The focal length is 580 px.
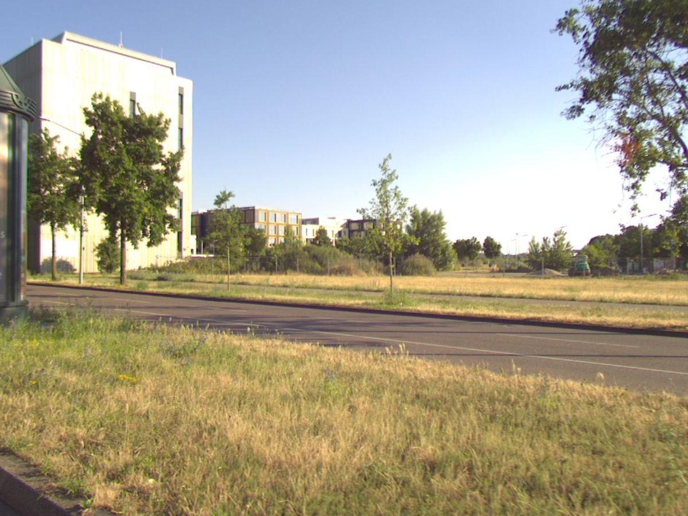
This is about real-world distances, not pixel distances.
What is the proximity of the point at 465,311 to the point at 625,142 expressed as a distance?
684 centimetres

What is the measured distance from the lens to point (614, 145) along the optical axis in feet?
56.1

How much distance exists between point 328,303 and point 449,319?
18.7 feet

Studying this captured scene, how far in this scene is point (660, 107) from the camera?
51.0 feet

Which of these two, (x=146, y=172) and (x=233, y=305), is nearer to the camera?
(x=233, y=305)

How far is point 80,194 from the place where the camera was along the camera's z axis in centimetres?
3249

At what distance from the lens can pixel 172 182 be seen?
114ft

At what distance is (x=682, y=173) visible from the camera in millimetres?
16874

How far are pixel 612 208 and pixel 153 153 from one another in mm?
26325

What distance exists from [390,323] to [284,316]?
3.61 metres

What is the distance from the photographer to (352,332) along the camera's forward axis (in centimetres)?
1307

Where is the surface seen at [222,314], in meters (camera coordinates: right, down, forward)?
(-3.87, 1.74, 18.29)

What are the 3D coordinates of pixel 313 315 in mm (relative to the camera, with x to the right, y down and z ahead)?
(-971, 1780, 18365)

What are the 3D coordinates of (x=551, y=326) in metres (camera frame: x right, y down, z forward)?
(5.49, 1.78, 15.44)

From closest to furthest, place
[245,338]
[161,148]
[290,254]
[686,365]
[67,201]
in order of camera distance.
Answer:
[686,365]
[245,338]
[67,201]
[161,148]
[290,254]

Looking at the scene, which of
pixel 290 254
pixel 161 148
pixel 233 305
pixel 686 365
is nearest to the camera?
pixel 686 365

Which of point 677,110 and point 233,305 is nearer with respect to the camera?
point 677,110

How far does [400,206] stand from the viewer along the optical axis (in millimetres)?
20373

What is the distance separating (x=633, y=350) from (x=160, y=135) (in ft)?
95.1

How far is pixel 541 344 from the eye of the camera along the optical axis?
11384mm

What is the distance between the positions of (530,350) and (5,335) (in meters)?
8.67

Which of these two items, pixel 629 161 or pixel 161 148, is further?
pixel 161 148

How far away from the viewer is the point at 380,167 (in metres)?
20.9
